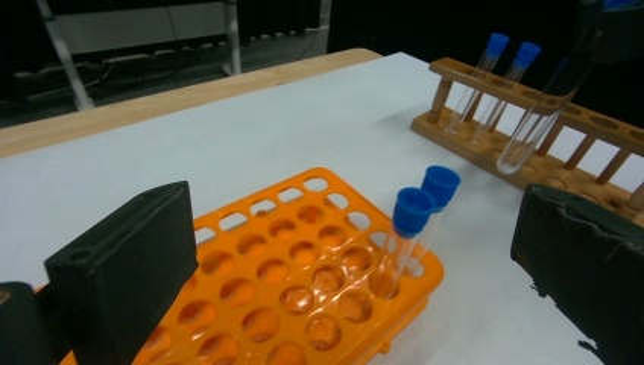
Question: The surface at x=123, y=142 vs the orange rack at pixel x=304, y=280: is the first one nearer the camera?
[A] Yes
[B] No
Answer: B

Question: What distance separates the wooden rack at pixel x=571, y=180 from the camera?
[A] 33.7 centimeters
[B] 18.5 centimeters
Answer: A

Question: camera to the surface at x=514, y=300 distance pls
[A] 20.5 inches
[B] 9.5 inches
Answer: B

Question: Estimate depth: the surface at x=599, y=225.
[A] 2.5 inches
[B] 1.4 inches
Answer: A

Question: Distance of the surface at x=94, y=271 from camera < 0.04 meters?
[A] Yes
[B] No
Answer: B

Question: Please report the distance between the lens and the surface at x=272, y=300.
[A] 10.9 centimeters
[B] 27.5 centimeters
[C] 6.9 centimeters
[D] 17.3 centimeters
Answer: D

